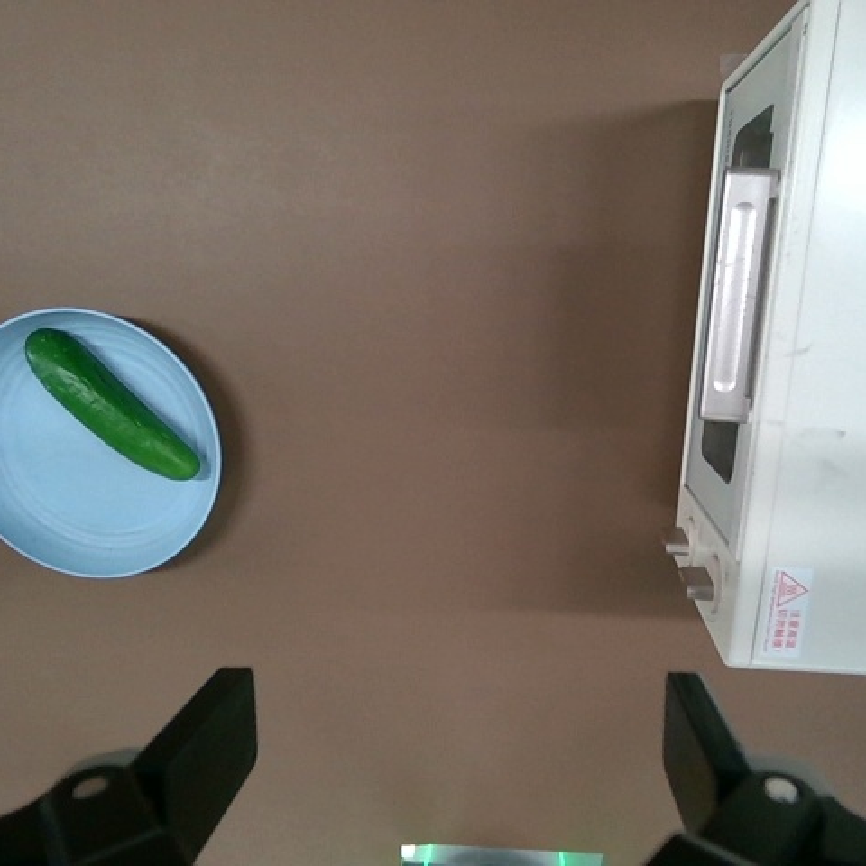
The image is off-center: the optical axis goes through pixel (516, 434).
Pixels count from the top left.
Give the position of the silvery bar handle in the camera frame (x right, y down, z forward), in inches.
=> (4.6, -3.0, 14.5)
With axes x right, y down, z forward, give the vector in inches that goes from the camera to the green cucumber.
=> (-12.5, -0.9, 21.4)
